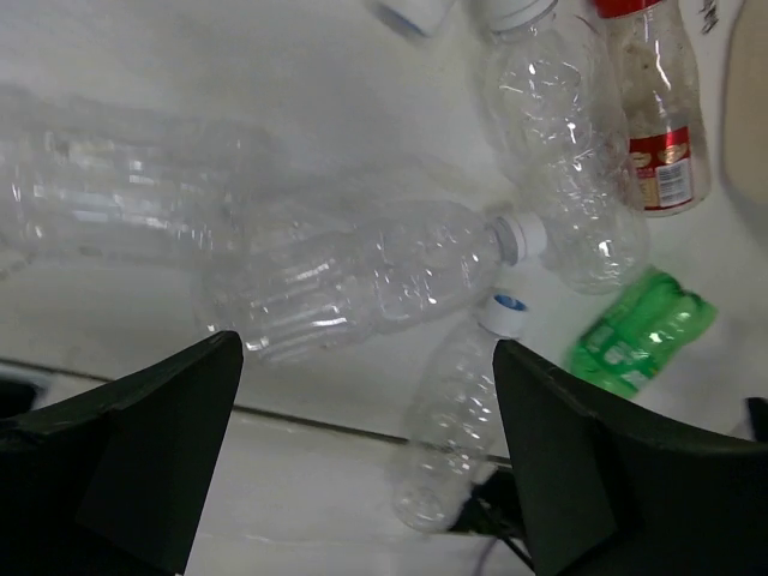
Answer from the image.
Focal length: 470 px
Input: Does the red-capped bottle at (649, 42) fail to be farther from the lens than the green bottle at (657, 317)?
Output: Yes
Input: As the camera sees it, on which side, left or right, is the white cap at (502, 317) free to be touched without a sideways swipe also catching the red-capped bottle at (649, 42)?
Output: Left
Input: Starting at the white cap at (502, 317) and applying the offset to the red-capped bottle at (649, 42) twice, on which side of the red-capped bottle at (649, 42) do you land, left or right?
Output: Right
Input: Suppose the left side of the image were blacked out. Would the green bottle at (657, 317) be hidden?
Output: No
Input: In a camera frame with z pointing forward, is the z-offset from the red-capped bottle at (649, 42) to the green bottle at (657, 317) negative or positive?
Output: Positive
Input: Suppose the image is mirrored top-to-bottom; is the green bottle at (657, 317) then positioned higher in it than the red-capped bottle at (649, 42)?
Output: Yes
